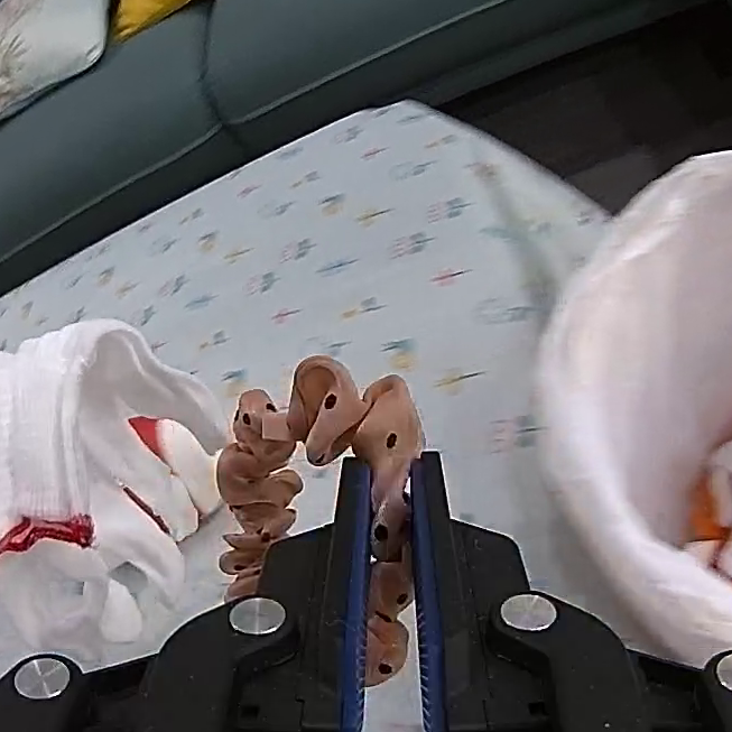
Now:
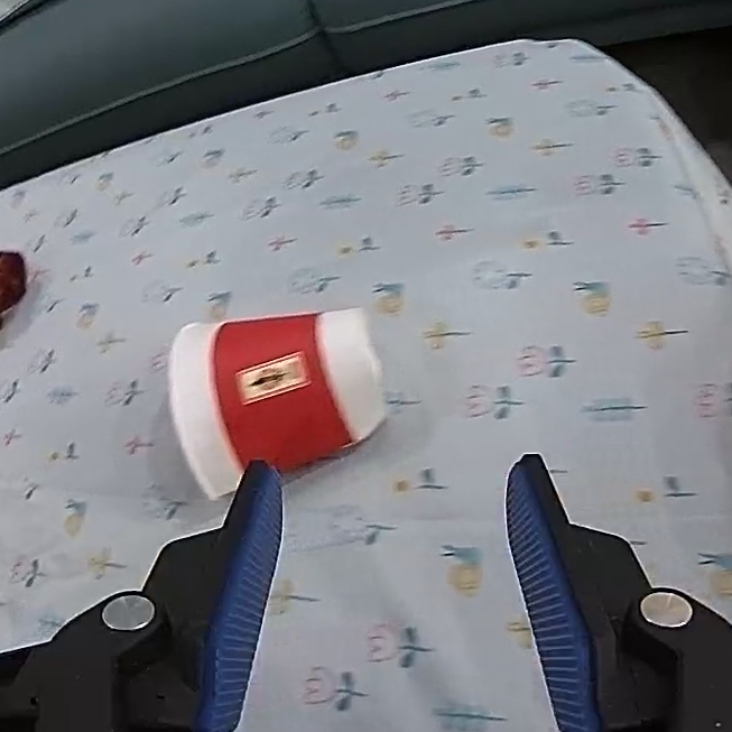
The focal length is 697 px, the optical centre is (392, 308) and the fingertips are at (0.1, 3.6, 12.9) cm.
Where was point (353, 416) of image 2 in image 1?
[197, 498]
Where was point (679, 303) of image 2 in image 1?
[478, 346]
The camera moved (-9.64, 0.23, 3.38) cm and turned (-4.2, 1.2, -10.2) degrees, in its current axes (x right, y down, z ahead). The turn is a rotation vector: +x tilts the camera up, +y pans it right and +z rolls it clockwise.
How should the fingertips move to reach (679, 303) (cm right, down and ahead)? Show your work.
In image 1: (478, 346)
Lens distortion: too large to triangulate
Estimated depth: about 29.3 cm
Right of the camera: about 12.8 cm
Down from the camera: about -0.3 cm
Offset = (right, down, depth) - fingertips = (12.8, -0.3, 29.3) - (0.1, 3.6, 12.9) = (12.7, -3.9, 16.4) cm
Between the fingers? no
